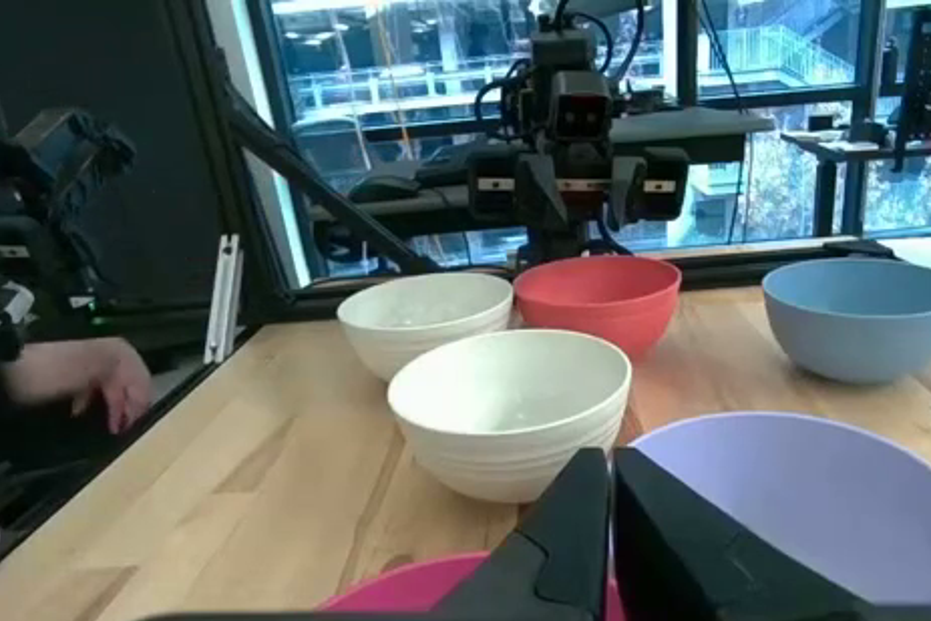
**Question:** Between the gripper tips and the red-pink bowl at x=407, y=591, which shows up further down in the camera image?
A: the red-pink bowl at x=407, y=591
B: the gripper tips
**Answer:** A

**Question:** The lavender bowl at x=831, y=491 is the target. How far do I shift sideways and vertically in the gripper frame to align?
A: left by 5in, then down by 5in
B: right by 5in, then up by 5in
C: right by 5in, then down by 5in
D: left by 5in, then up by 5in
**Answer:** C

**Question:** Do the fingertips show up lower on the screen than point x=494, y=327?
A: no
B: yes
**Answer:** B

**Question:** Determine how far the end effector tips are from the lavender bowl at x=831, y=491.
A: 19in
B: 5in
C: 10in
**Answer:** C

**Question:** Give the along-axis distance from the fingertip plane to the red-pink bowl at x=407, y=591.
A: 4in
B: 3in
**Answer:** A

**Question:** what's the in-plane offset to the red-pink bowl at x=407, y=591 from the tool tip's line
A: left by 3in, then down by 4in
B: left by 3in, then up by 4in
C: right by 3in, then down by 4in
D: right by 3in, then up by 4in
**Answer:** A

